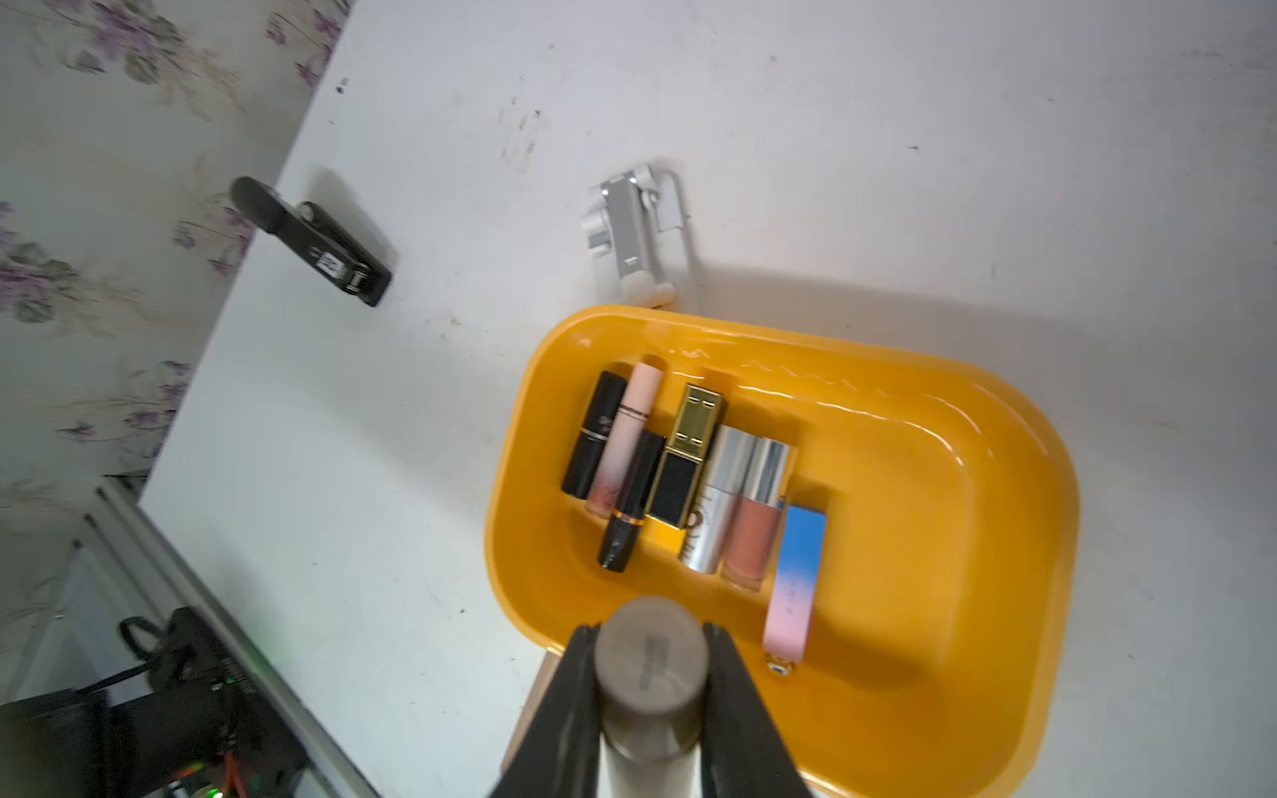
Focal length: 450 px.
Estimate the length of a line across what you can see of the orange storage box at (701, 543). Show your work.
Physical size ≈ 24.2 cm
Edges: (490, 507), (1067, 607)
Size in pixels = √((1067 - 490)² + (607 - 507)²) = 586 px
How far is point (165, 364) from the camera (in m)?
0.50
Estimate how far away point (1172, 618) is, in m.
0.19
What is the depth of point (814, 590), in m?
0.22
